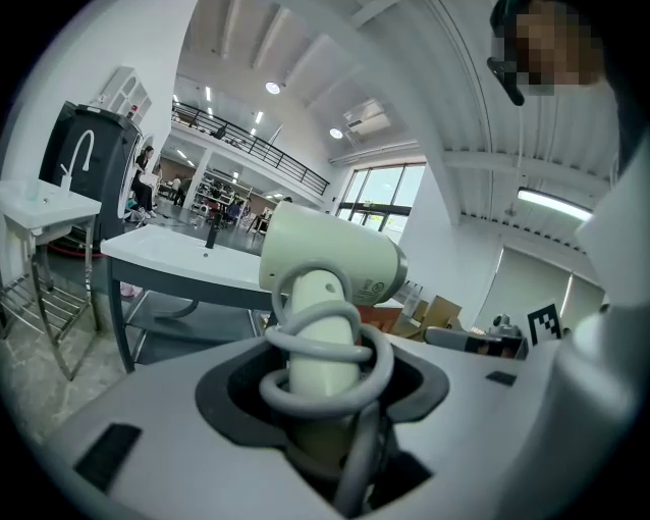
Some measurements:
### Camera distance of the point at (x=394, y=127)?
Approximately 407 centimeters

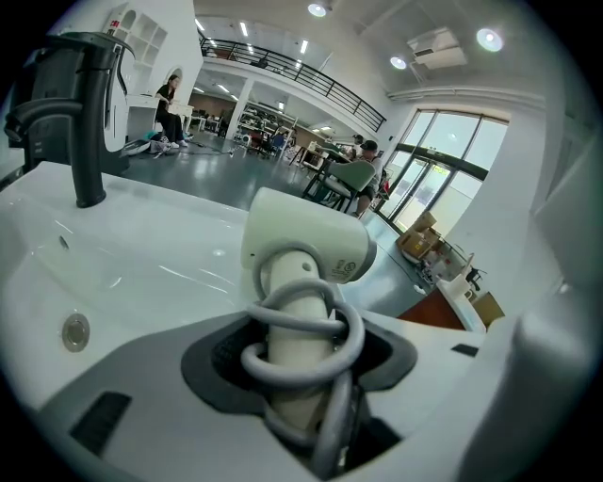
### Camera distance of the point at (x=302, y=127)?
Approximately 535 centimeters

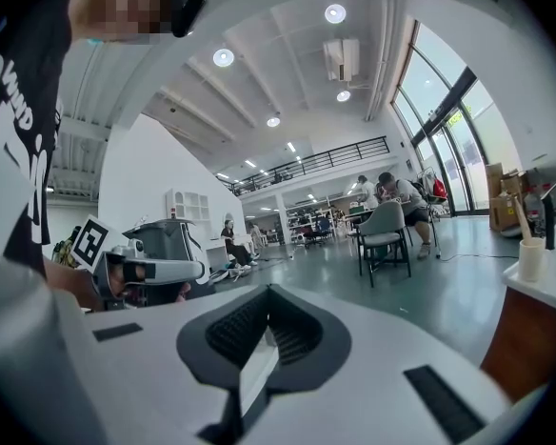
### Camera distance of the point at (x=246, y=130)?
Approximately 659 centimeters

